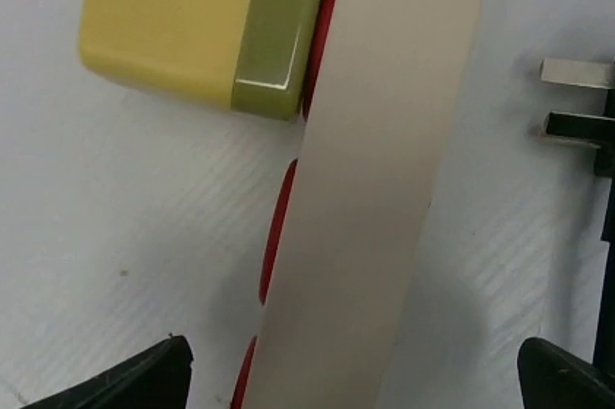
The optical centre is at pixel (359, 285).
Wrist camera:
<question>how far away is the power strip from the gripper's fingertips in x, y and z? use mm and camera axes x right, y down, z forward, measuring from the fingertips.</question>
<answer>5, -46, -35</answer>
<question>the fingertips are the origin. camera axes are x right, y down, z forward. where is the yellow plug, in mm?</question>
<answer>-31, -71, -38</answer>
